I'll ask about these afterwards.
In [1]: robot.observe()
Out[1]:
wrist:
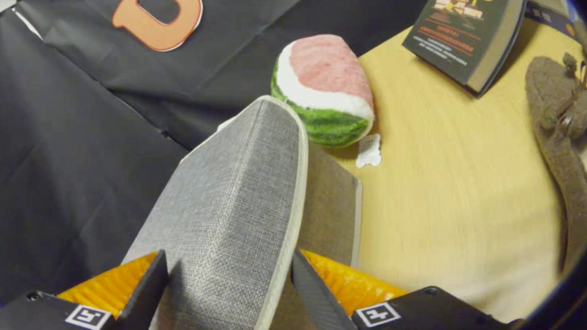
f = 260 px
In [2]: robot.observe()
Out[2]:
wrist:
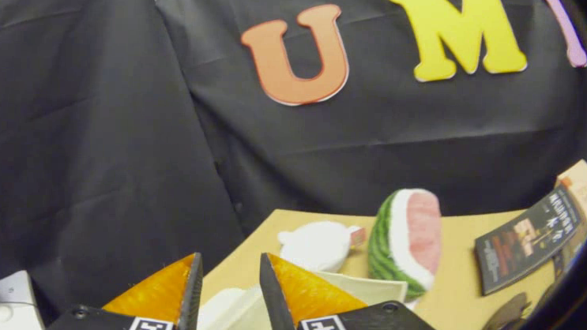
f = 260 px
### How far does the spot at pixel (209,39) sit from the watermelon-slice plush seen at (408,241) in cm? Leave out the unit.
85.8

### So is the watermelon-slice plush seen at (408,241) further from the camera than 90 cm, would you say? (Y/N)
N

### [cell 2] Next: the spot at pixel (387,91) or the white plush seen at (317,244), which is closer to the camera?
white plush seen at (317,244)

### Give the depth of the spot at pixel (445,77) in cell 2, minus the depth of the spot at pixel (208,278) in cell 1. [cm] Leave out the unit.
43.0

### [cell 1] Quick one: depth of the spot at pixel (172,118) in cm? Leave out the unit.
85.9

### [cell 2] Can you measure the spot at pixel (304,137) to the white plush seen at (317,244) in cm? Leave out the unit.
40.1

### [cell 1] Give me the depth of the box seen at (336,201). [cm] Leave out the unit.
26.0

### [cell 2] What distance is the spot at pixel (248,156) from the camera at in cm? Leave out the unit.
87.7

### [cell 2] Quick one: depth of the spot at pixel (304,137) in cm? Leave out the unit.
77.2

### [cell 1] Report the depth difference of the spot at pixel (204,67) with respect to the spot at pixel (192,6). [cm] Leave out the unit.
15.6

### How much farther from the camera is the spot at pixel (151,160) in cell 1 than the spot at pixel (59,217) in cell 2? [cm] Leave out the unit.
30.7

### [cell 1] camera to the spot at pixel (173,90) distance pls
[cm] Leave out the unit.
76.2

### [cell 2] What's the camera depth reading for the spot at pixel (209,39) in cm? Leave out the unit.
72.1

